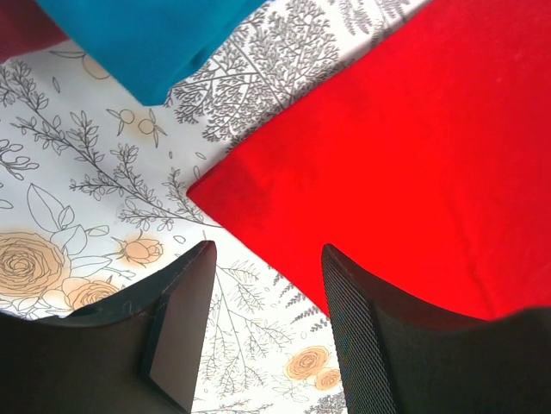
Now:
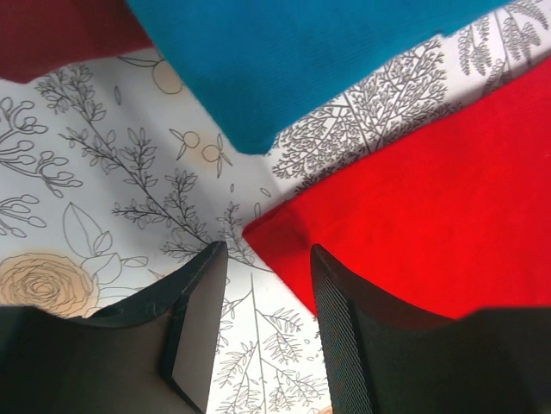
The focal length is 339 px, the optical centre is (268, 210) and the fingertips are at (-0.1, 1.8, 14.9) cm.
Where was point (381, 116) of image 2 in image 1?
[287, 78]
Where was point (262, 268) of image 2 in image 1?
[212, 225]
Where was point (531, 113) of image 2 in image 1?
[416, 61]
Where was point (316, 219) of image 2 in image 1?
[249, 174]
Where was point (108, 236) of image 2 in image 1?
[70, 210]
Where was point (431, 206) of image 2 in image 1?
[349, 152]
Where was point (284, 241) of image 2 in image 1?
[226, 198]
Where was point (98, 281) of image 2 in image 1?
[68, 253]
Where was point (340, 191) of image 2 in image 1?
[265, 147]
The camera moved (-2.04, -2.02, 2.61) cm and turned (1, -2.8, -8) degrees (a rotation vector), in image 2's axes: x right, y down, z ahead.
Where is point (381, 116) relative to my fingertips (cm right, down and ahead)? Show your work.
Same point in image 1: (287, 78)
Lens distortion: small
Without the rotation = (287, 78) rotated by (-1, 2.8, 8) degrees = (321, 89)
Parallax in x = 321 - 381 = -60 px
Pixels from centre = 321 - 268 = 53 px
Depth = (focal length × move right - pixels from centre × move ahead) / parallax = (339 × (-2.04) - 53 × 2.61) / (-60) = (-691.56 - 138.33) / (-60) = -829.89 / (-60) = 13.8 cm
Right of the camera = (x - centre x) × depth / focal length = (381 - 268) × 13.8 / 339 = 4.6 cm
Down from the camera = (y - centre y) × depth / focal length = (116 - 210) × 13.8 / 339 = -3.8 cm
Offset = (right, down, depth) - fingertips = (4.6, -3.8, 13.8) - (-0.1, 1.8, 14.9) = (4.7, -5.6, -1.1) cm
Between the fingers? no
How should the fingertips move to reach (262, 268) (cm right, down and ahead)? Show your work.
Same point in image 1: (212, 225)
Lens distortion: small
Without the rotation = (212, 225) rotated by (-1, 2.8, 8) degrees = (227, 224)
Parallax in y = 224 - 268 = -44 px
Pixels from centre = 224 - 210 = 14 px
Depth = (focal length × move down - pixels from centre × move ahead) / parallax = (339 × (-2.02) - 14 × 2.61) / (-44) = (-684.78 - 36.54) / (-44) = -721.32 / (-44) = 16.4 cm
Right of the camera = (x - centre x) × depth / focal length = (262 - 268) × 16.4 / 339 = -0.3 cm
Down from the camera = (y - centre y) × depth / focal length = (268 - 210) × 16.4 / 339 = 2.8 cm
Offset = (right, down, depth) - fingertips = (-0.3, 2.8, 16.4) - (-0.1, 1.8, 14.9) = (-0.2, 1.0, 1.5) cm
Between the fingers? maybe
